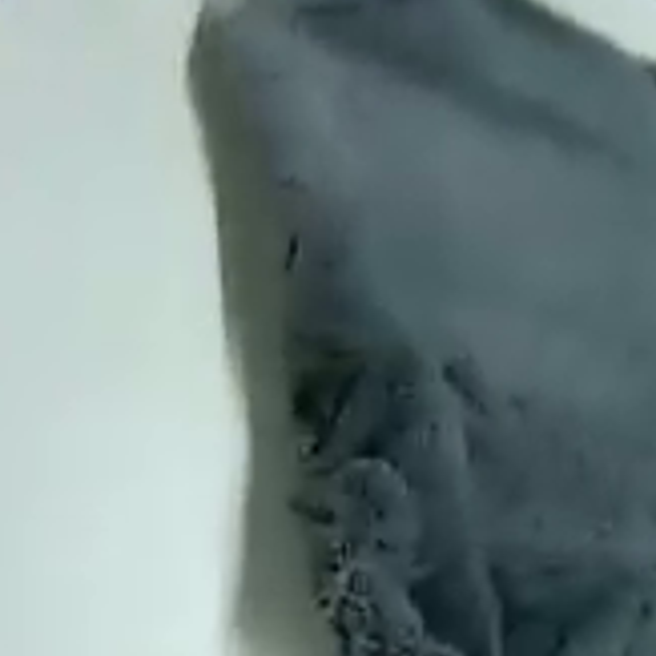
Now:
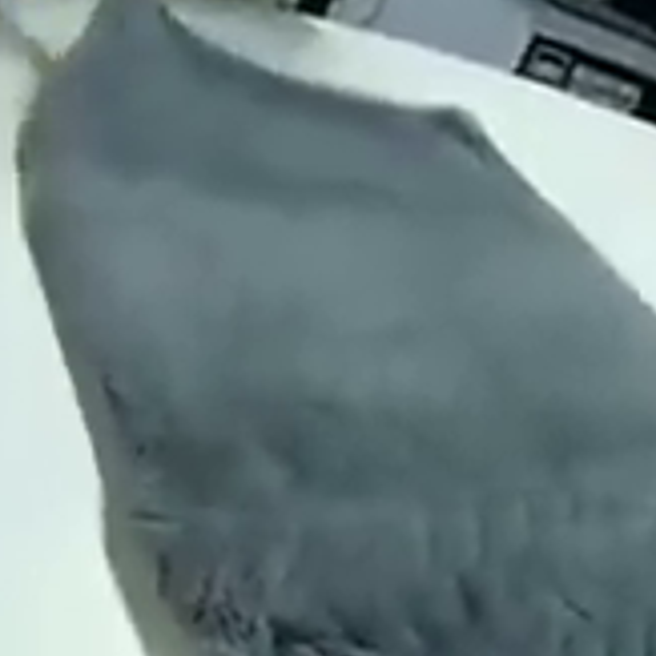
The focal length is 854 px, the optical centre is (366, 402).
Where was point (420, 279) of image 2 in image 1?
[598, 256]
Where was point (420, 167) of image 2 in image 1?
[635, 123]
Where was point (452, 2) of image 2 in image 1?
out of view
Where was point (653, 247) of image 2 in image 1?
out of view
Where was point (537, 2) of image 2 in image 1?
out of view
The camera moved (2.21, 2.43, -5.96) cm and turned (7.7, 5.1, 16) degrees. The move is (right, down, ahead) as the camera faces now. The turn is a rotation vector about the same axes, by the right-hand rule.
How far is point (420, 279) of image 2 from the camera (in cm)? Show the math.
Same point in image 1: (598, 256)
Lens distortion: too large to triangulate
Depth ≈ 37.9 cm
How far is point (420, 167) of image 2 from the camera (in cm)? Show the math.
Same point in image 1: (635, 123)
Lens distortion: too large to triangulate
Depth ≈ 49.9 cm
